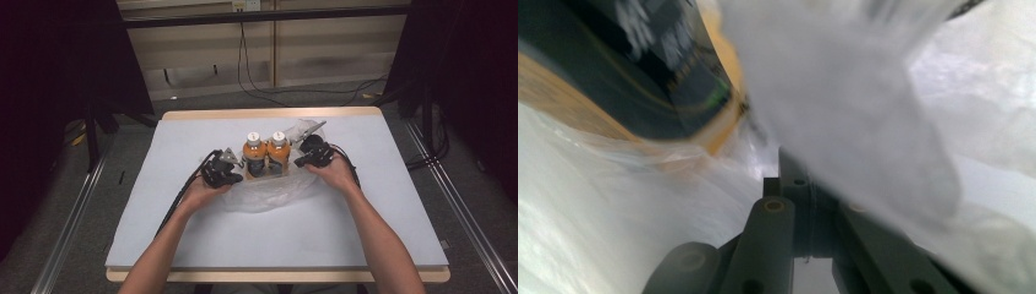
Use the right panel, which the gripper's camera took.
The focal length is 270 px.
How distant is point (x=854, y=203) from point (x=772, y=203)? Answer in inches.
about 0.9 in
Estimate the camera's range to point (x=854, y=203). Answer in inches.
about 2.9 in
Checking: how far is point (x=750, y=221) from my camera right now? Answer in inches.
about 2.6 in
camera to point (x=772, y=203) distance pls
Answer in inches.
about 2.9 in
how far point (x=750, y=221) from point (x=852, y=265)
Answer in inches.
about 1.1 in
